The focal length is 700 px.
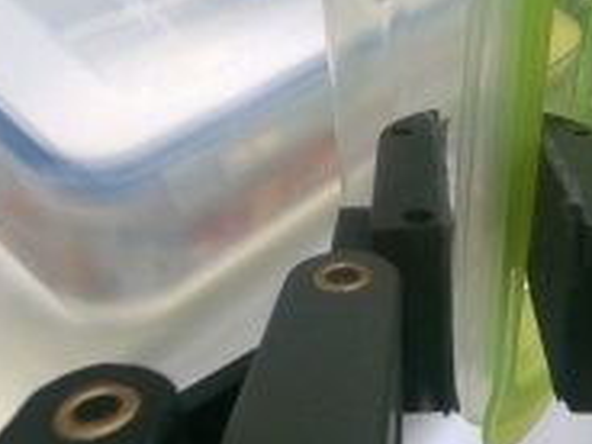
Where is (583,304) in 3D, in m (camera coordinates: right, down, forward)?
(0.034, 0.010, 0.078)

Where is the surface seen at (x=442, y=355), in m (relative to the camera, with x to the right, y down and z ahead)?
(0.017, 0.016, 0.082)

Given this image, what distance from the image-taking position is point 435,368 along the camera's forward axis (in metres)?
0.082

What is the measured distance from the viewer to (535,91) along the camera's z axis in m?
0.091

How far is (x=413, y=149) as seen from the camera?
0.327 feet

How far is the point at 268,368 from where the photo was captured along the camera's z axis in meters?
0.064

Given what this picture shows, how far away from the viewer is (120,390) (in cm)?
6.6

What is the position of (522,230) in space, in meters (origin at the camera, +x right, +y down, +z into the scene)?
(0.033, 0.001, 0.097)

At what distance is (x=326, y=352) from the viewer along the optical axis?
64 millimetres

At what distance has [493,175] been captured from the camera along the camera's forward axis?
0.096 m

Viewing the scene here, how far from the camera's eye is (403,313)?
0.081 m

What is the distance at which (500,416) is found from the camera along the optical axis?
122 millimetres
